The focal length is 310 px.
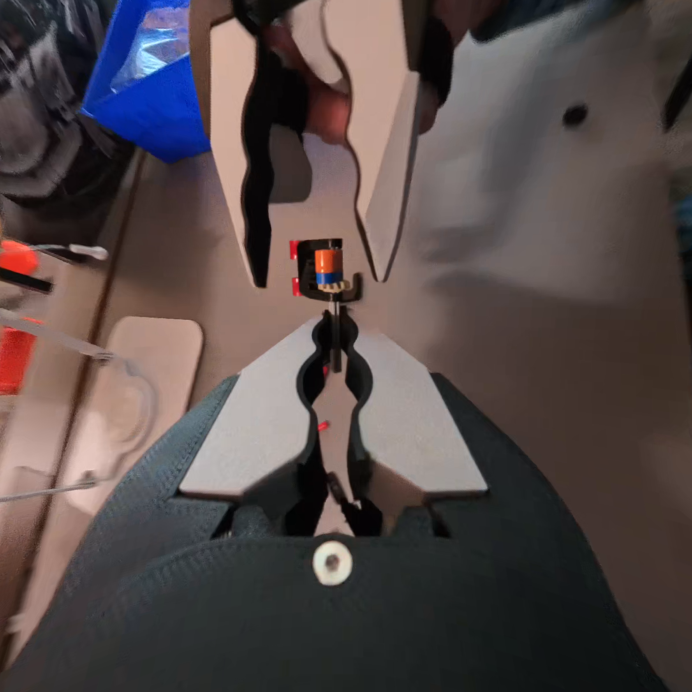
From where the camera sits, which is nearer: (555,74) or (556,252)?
(556,252)

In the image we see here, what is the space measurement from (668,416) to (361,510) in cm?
18.6

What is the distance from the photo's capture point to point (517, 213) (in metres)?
0.228

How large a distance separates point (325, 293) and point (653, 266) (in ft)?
0.656

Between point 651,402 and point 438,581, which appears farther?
point 651,402

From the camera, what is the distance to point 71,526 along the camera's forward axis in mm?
348

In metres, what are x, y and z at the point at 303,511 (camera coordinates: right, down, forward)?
(-0.033, 0.127, 0.239)

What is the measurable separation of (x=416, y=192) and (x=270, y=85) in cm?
16.7

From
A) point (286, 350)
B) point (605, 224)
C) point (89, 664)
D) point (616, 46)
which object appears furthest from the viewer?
point (616, 46)

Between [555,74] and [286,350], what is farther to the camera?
[555,74]

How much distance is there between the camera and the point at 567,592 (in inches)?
1.99

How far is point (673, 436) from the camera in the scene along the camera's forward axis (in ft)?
0.559

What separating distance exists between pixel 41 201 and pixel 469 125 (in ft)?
1.794

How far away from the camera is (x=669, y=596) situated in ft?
0.519

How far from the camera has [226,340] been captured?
318 mm

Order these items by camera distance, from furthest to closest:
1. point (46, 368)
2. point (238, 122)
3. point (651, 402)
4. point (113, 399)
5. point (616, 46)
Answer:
point (46, 368) > point (113, 399) > point (616, 46) > point (651, 402) > point (238, 122)

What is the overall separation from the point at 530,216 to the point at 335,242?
17.6 centimetres

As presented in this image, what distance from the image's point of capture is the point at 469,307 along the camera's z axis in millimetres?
227

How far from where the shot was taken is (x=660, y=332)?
0.182 m

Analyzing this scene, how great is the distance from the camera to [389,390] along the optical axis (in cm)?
8.9

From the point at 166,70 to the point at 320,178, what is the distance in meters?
0.173

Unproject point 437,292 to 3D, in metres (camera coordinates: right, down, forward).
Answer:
(0.069, -0.040, 0.239)

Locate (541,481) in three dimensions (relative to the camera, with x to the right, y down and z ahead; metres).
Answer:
(0.041, 0.028, 0.067)
